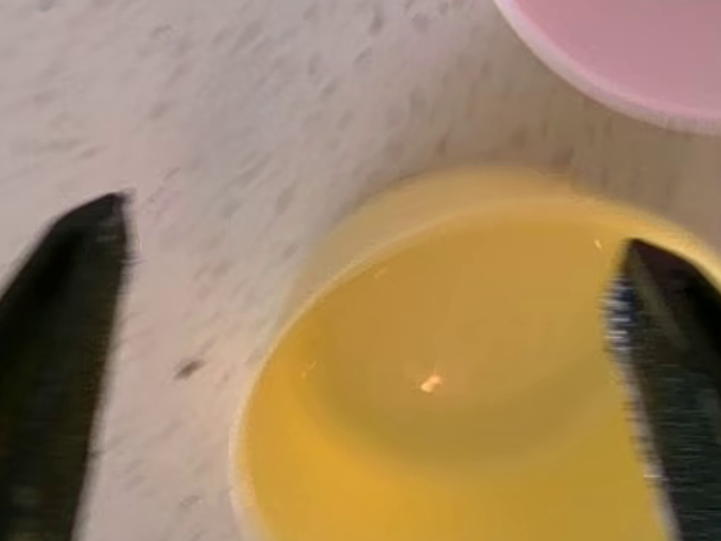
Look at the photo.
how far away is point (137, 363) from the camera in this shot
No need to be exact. 0.25 m
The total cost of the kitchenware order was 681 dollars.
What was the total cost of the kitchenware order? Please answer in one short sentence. The total cost of the kitchenware order was 681 dollars.
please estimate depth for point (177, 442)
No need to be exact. 0.27 m
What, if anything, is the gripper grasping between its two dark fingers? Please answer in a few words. Nothing is being grasped.
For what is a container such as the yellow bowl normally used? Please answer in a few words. Holding food or liquids.
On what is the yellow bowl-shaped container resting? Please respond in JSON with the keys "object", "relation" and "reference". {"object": "yellow bowl-shaped container", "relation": "on", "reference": "pale speckled surface"}
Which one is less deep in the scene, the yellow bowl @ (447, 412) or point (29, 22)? point (29, 22)
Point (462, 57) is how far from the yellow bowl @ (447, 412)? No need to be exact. 0.09 m
